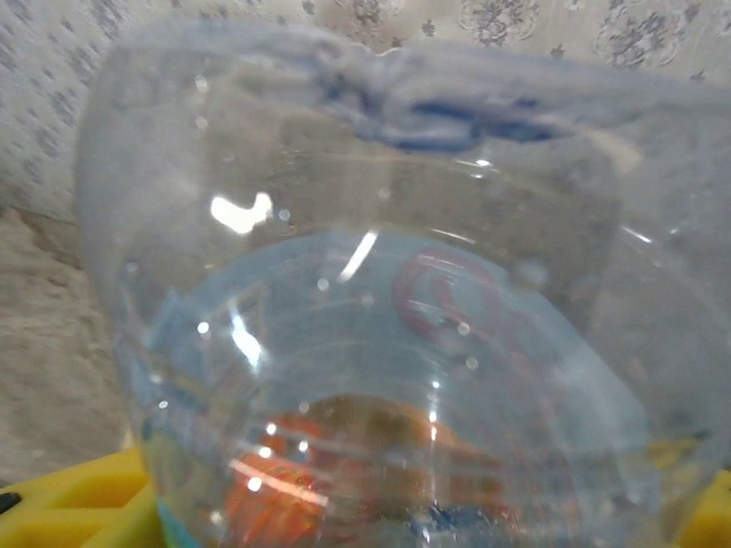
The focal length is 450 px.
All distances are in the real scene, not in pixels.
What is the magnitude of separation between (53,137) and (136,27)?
260mm

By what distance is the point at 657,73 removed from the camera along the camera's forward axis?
0.380 m

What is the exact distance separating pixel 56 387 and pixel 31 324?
0.122 meters

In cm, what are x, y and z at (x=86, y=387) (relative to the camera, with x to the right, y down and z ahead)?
(-35.9, 14.5, 56.4)

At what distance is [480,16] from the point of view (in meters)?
0.388

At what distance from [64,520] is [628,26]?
464 mm

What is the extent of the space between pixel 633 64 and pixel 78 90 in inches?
24.67

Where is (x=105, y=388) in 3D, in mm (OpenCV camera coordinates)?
(-334, 146, 565)

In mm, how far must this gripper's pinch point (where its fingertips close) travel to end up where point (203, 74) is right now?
300

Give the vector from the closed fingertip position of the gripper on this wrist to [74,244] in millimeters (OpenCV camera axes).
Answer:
(-484, -84, 637)

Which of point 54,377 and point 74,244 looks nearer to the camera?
point 54,377

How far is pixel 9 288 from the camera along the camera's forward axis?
660 mm

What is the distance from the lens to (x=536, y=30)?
0.384m

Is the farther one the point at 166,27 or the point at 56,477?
the point at 166,27

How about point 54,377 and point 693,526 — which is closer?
point 693,526

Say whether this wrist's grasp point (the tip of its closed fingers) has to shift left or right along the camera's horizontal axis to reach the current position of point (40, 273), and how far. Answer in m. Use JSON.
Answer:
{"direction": "left", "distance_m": 0.506}

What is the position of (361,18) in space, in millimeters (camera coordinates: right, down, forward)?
(-5, -240, 415)

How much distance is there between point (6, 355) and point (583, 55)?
0.759 metres

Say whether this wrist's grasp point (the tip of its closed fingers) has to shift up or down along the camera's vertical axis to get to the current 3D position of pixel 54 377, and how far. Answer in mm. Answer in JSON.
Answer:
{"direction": "down", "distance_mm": 98}

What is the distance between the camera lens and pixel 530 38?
0.389 m

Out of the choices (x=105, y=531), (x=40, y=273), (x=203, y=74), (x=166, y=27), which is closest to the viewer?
(x=105, y=531)

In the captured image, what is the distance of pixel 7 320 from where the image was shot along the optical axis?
62.3 cm

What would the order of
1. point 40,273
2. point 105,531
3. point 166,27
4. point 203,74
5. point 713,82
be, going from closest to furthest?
point 105,531, point 203,74, point 713,82, point 166,27, point 40,273

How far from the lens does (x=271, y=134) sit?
0.301m

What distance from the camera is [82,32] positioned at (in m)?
0.503

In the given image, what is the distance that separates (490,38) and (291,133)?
22.2 centimetres

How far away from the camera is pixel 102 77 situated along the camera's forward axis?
1.751 feet
